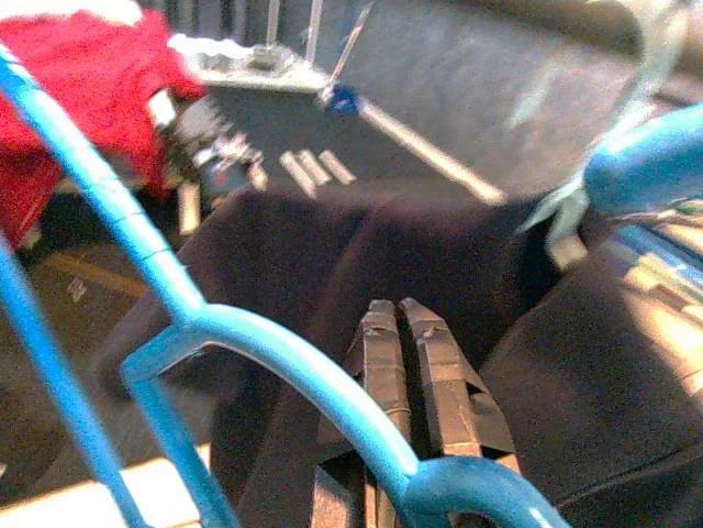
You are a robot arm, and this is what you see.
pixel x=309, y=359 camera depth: 75 millimeters
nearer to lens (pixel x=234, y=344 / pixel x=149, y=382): pixel x=234, y=344
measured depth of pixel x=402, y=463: 65 millimeters
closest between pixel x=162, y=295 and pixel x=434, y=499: pixel x=434, y=499
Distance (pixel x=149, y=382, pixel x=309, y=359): 51 millimeters
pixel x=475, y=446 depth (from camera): 67 millimeters
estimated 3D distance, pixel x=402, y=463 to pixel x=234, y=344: 37 millimeters
